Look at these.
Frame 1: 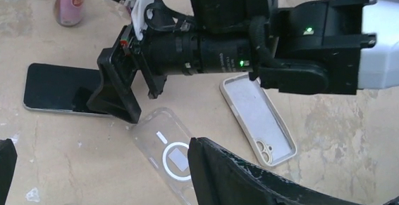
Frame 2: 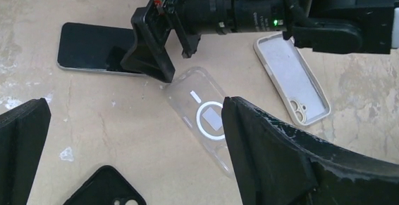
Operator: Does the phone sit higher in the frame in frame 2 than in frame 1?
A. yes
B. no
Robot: A. yes
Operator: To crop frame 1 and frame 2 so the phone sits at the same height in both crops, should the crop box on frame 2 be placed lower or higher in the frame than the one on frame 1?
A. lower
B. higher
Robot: B. higher
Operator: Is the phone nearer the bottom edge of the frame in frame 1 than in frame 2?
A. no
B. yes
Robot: B. yes
